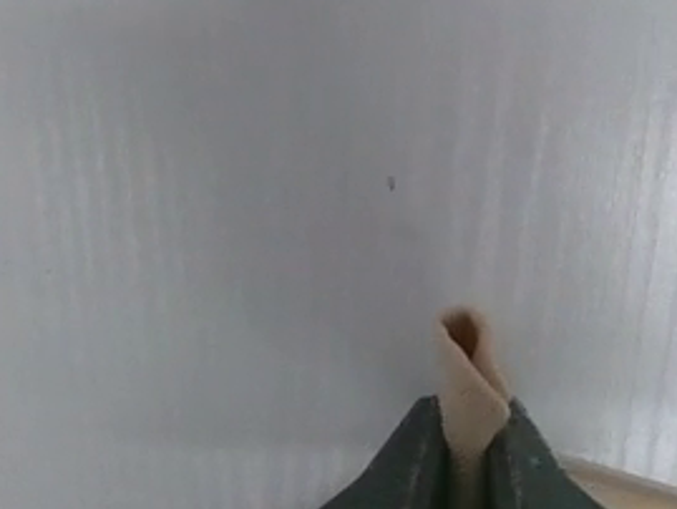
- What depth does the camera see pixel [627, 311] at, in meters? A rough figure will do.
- approx. 0.13 meters
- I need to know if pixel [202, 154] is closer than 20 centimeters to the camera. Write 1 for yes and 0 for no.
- 1
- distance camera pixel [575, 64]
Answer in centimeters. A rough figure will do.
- approx. 13 centimeters
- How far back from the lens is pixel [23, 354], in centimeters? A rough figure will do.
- approx. 15 centimeters
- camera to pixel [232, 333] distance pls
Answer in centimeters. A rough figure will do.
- approx. 14 centimeters
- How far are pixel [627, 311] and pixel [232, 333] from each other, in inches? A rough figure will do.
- approx. 2 inches
